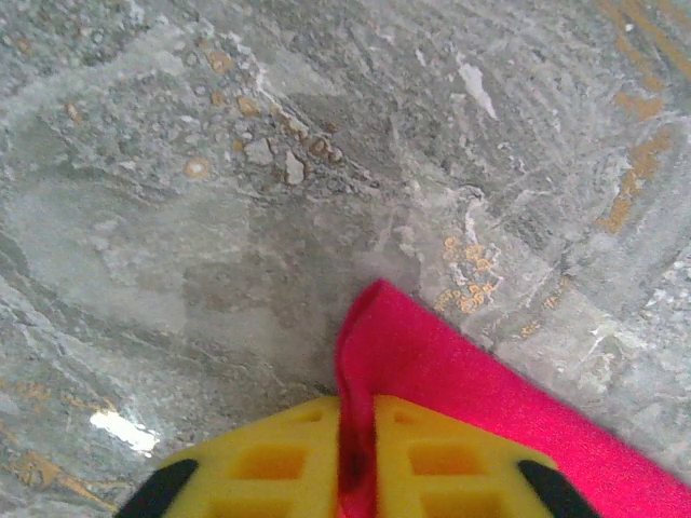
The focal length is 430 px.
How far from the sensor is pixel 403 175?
8.3cm

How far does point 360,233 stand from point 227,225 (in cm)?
2.6

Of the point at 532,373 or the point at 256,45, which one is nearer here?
the point at 256,45

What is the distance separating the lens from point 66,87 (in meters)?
0.074

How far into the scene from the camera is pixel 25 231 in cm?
7.9

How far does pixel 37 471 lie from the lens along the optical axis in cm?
9.1

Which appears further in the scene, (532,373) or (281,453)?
(532,373)

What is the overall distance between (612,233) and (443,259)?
0.037 m

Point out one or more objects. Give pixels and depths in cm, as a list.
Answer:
- limp bright red cloth t-shirt (454,372): 9.1 cm

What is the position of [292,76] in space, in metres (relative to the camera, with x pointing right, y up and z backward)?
(-0.011, 0.034, -0.077)

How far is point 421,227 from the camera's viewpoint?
8.6 centimetres

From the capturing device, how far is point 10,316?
0.083 metres

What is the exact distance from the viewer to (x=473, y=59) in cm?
7.9

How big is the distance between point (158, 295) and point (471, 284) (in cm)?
6.4

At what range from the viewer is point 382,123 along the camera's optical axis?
8.0 cm

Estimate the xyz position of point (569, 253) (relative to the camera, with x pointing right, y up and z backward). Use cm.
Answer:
(4.7, 0.1, -9.0)

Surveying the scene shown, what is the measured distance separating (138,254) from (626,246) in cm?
10.1
